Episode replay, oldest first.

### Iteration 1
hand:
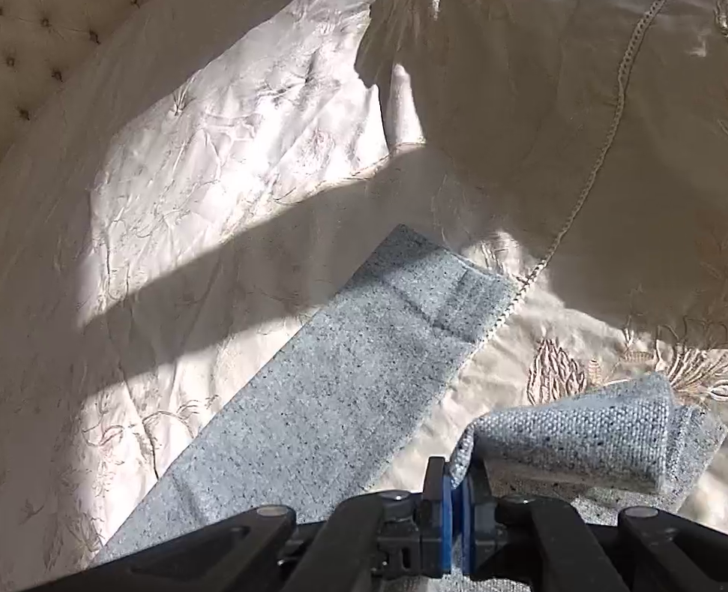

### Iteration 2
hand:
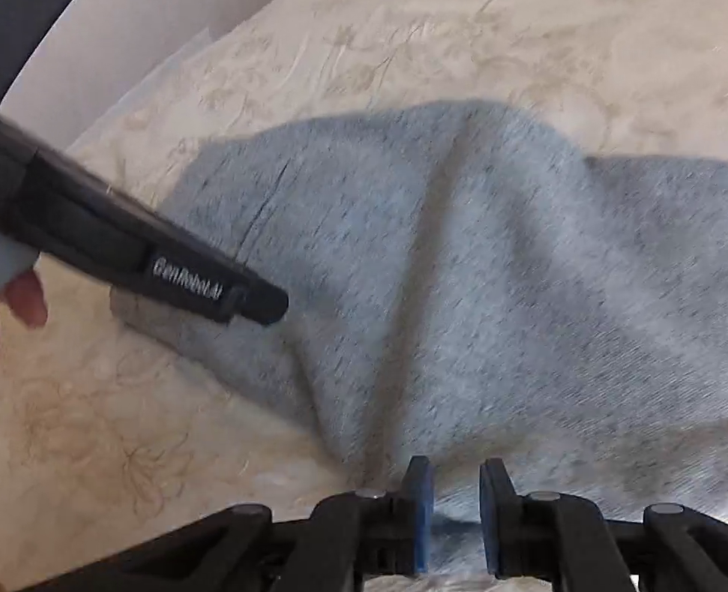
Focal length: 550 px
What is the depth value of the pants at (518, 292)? around 25.2 centimeters
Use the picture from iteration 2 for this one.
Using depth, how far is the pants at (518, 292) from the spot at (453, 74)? around 24.2 centimeters
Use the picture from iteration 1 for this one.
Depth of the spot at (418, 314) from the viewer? around 41.1 centimeters
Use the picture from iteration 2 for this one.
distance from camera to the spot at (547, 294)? around 24.7 centimeters
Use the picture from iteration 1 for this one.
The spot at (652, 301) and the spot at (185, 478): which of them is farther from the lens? the spot at (185, 478)
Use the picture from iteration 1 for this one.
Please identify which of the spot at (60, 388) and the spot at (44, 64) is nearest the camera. the spot at (60, 388)
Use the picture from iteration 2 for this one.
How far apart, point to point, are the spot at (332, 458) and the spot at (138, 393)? around 13.5 centimeters
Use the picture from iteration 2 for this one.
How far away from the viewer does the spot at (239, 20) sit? around 158.7 centimeters
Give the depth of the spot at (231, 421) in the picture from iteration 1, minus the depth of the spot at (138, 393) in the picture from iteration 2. 16.0 centimeters
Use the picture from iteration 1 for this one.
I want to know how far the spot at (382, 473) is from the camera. around 35.5 centimeters
